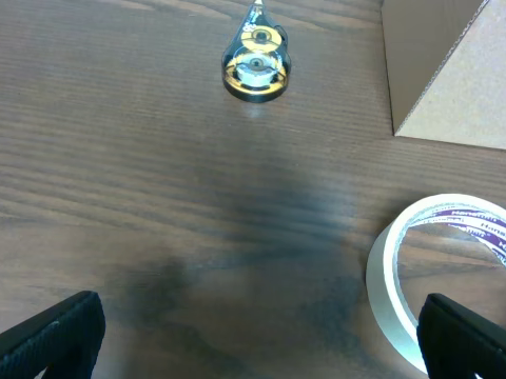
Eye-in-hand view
- how far is the tape roll at (x=461, y=211) off the gripper centerline, left or right?
- right by 4.3 inches
- Looking at this photo, what's the depth of the tape roll at (x=461, y=211)?
- 7.2 inches
